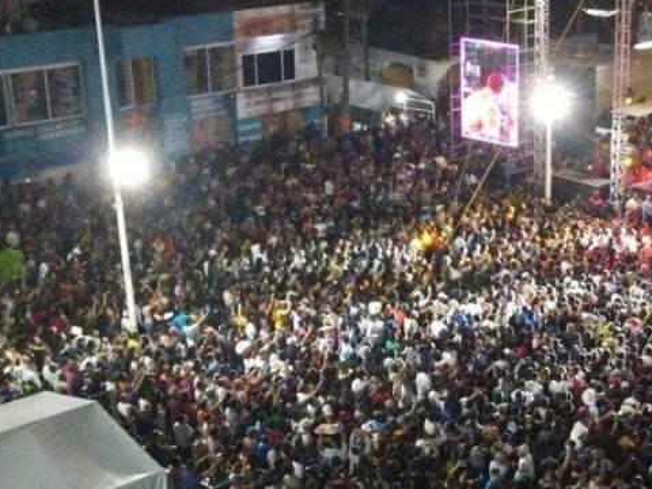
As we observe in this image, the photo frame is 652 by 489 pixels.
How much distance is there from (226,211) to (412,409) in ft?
28.9

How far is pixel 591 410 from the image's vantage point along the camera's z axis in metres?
11.8

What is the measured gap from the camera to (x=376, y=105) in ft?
98.2

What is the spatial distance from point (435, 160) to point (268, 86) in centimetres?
573

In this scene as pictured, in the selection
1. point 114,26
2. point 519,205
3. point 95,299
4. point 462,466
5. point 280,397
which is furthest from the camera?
point 114,26

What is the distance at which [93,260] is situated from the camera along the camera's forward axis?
60.0 ft

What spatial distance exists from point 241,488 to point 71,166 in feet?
48.2

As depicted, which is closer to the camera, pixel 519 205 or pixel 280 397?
pixel 280 397

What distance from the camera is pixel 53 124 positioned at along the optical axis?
78.8ft

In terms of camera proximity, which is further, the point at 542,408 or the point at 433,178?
the point at 433,178

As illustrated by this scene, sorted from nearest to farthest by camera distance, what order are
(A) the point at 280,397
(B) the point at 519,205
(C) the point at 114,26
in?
(A) the point at 280,397 → (B) the point at 519,205 → (C) the point at 114,26

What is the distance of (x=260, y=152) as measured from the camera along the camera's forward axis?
2356 centimetres

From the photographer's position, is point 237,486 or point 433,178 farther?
point 433,178

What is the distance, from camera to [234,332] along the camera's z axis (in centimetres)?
1490

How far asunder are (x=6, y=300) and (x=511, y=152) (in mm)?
10791

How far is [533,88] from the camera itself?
23014 millimetres

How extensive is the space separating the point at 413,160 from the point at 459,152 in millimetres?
1200

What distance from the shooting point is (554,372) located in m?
12.9

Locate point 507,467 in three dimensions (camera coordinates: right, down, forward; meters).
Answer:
(1.69, 2.08, 10.58)

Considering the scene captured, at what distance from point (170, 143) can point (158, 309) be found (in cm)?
981

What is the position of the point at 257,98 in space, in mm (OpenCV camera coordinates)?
(-1543, -3353, 26666)

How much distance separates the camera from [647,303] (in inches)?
597

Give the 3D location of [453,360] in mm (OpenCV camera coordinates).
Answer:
(1463, 1336, 13128)
